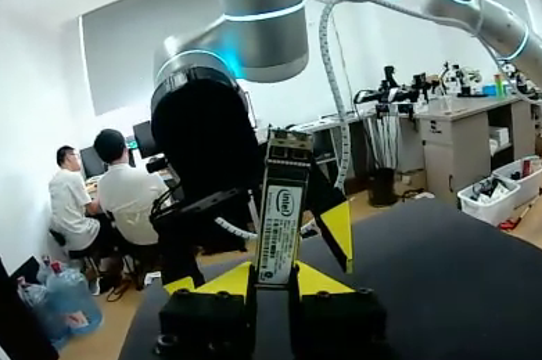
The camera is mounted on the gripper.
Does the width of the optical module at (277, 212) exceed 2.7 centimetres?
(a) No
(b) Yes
(a) No
